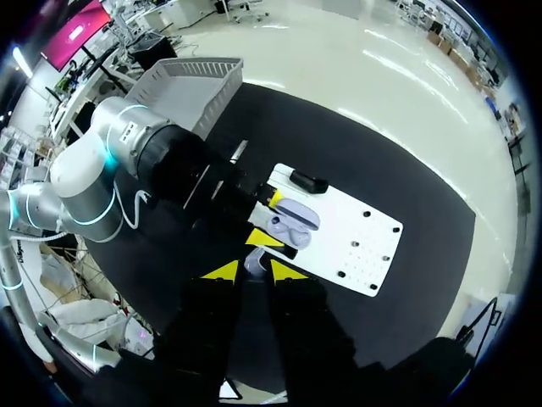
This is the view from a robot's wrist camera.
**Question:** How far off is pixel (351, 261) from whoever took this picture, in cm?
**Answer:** 28.2

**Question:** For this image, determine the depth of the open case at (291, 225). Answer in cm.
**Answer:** 17.1

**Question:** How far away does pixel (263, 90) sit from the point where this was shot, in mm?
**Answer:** 388

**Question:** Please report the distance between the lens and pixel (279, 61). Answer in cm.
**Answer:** 141.6

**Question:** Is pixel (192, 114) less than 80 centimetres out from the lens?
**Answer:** yes

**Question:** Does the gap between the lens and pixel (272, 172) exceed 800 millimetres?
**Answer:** no

